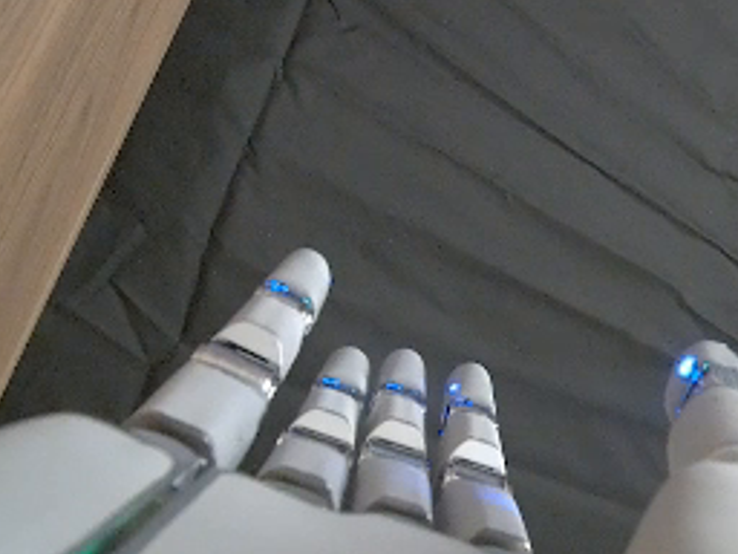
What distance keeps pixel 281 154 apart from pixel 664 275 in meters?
0.504

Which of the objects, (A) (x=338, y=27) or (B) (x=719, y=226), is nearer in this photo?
(A) (x=338, y=27)

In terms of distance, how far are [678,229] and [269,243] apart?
53.1cm

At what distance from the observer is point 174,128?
0.695m

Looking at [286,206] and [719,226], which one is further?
[719,226]

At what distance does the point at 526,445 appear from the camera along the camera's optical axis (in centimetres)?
77.1

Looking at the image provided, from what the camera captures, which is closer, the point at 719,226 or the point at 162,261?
the point at 162,261

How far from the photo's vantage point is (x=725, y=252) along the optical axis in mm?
829

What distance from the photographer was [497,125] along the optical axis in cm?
77.4

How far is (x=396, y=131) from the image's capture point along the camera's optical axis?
0.746 metres

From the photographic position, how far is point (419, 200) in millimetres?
749

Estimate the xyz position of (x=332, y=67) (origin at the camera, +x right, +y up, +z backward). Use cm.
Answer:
(-2.7, 20.0, -73.1)

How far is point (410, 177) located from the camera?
74.8 cm

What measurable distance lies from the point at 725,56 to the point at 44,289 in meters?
0.842

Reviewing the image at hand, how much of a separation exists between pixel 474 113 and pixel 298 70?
197mm

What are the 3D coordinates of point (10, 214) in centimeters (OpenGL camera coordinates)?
(-21.8, 3.2, -48.1)

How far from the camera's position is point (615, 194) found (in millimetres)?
803

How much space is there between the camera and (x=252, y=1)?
717mm

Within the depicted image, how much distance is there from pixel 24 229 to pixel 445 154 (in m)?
0.418

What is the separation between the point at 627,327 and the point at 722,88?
344 mm

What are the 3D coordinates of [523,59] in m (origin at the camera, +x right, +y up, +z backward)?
(0.194, 0.243, -0.787)
